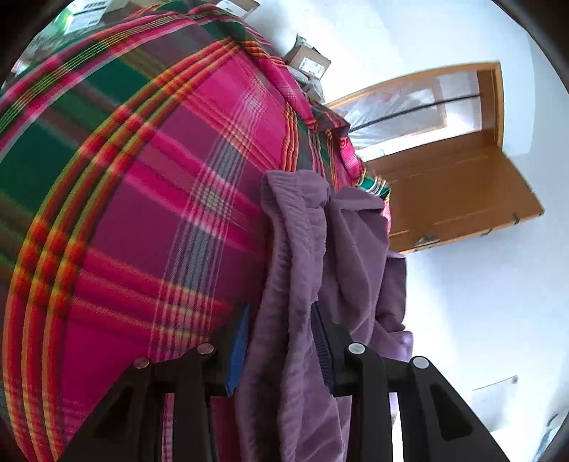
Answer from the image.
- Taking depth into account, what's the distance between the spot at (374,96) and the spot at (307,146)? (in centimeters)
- about 156.7 centimeters
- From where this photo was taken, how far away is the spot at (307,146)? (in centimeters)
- about 29.4 centimeters
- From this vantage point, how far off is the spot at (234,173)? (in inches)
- about 6.0 inches
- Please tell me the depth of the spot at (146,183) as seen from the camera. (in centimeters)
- about 9.3 centimeters
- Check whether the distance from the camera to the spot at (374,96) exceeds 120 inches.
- no
